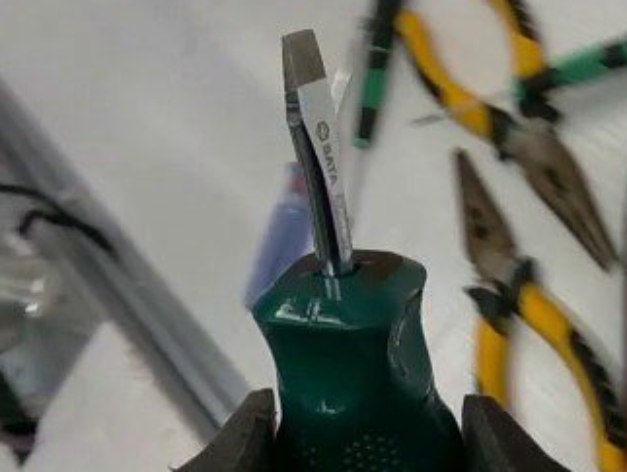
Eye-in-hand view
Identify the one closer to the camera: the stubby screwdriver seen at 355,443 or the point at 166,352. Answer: the stubby screwdriver seen at 355,443
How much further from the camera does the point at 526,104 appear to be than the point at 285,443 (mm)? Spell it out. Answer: two hundred four millimetres
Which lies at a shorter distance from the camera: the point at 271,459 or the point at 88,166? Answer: the point at 271,459
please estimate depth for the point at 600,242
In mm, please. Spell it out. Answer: three hundred four millimetres
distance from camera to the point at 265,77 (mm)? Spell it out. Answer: four hundred fifty-two millimetres
